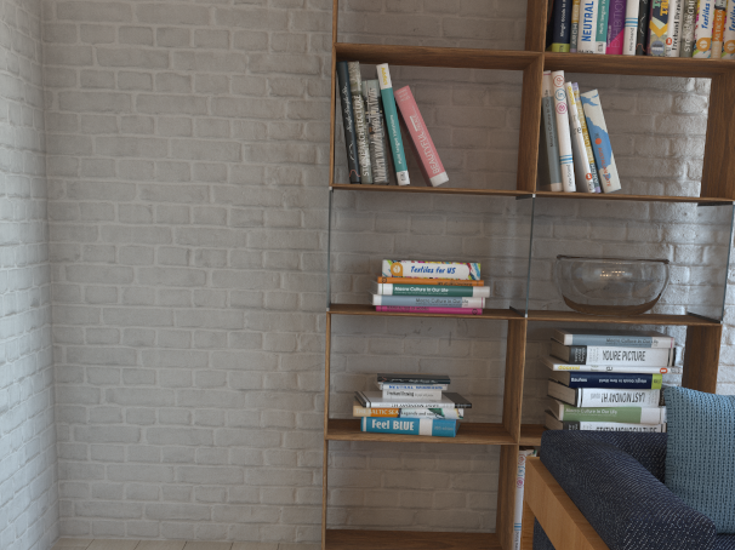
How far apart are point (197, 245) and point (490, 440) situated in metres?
1.27

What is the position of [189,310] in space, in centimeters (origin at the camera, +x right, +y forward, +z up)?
(-65, 392, -13)

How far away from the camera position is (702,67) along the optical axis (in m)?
3.58

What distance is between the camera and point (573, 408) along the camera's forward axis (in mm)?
3602

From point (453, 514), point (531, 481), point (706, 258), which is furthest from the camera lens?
point (453, 514)

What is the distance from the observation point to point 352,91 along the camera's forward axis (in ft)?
11.7

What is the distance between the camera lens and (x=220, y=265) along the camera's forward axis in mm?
3909

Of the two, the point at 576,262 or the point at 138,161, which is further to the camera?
the point at 138,161

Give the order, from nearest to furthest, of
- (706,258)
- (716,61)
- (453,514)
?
(716,61)
(706,258)
(453,514)

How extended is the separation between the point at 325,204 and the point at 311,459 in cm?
94

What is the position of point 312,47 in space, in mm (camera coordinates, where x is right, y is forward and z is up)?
(-190, 3879, 771)

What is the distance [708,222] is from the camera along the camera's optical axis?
147 inches

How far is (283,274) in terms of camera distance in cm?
391

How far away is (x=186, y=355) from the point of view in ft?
12.9

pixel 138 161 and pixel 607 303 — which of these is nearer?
pixel 607 303

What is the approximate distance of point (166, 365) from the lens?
392 centimetres

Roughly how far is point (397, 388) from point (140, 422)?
3.30 feet

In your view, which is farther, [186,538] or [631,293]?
[186,538]

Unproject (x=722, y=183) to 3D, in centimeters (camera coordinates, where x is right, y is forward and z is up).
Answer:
(119, 362, 30)

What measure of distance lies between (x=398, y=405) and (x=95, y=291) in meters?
1.20

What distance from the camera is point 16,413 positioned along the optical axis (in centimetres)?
346

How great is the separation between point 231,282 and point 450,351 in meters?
0.84

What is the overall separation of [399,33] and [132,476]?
73.6 inches
